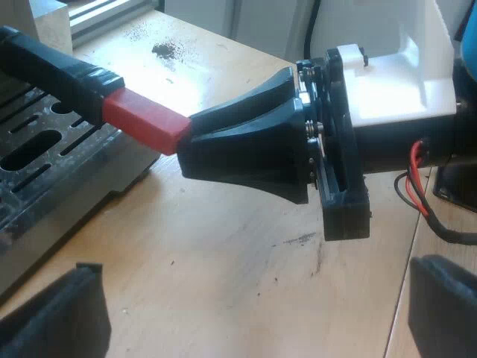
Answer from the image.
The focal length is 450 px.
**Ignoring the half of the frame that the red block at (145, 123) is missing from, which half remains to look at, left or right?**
left

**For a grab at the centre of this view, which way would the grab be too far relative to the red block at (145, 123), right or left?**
right

